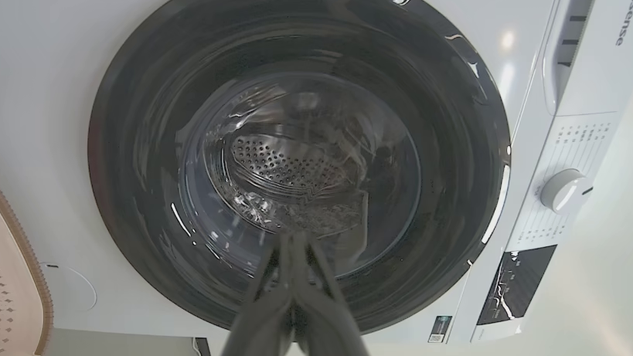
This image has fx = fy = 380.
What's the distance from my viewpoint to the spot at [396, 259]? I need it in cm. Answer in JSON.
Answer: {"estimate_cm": 55.4}
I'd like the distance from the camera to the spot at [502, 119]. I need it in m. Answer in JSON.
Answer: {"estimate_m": 0.494}
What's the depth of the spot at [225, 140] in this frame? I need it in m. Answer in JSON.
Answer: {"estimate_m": 0.535}
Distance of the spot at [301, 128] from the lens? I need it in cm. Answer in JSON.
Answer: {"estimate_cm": 52.7}
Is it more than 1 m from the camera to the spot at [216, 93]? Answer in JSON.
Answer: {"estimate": false}
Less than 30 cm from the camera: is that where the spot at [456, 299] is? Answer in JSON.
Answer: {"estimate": false}
